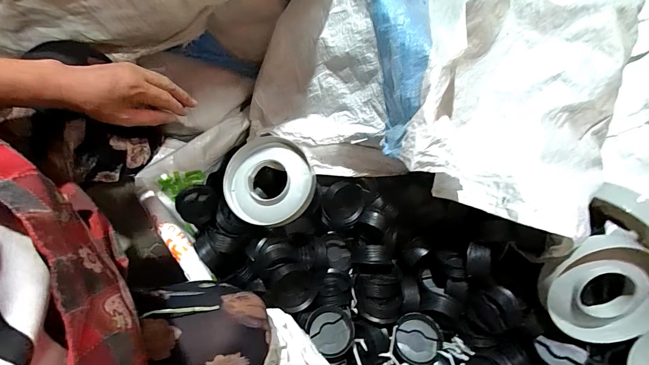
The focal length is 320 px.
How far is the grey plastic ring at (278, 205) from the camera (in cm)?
57.0
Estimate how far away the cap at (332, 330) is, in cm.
52.6
